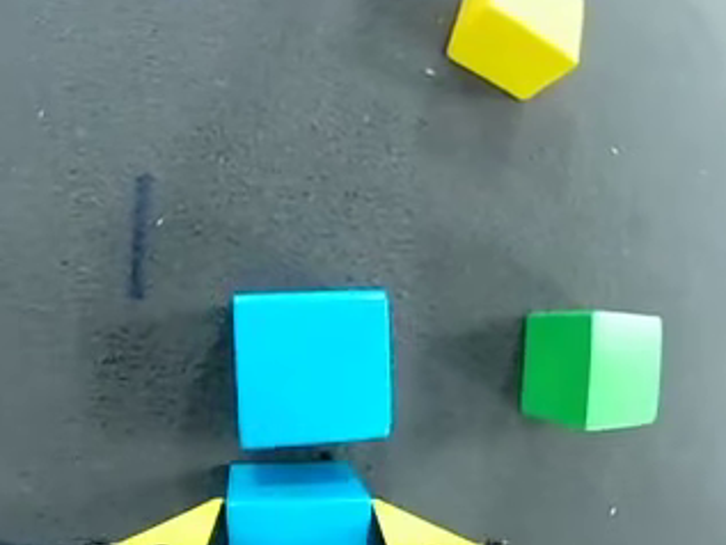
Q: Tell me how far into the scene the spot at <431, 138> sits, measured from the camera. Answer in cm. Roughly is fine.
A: 14
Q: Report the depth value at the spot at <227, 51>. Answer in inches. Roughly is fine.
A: 5
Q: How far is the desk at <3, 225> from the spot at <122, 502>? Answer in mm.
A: 80
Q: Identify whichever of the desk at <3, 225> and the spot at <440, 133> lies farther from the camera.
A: spot at <440, 133>
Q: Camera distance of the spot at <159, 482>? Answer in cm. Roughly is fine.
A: 11
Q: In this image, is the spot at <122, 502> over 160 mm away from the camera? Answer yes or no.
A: No
